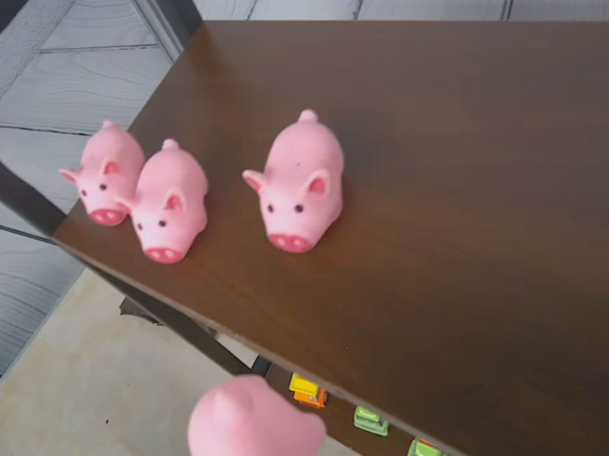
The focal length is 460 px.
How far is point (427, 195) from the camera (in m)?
0.169
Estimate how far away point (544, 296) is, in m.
0.137
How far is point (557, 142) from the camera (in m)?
0.159
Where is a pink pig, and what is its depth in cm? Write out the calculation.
Location: (103, 180)
Endpoints: (83, 203), (138, 143)
Size in the image = sqrt((138 - 83)^2 + (203 - 143)^2) = 81 px
Actual size ≈ 3.8 cm
Distance from the camera = focal length * actual size / size in the image = 460 * 3.8 / 81 = 21.6 cm
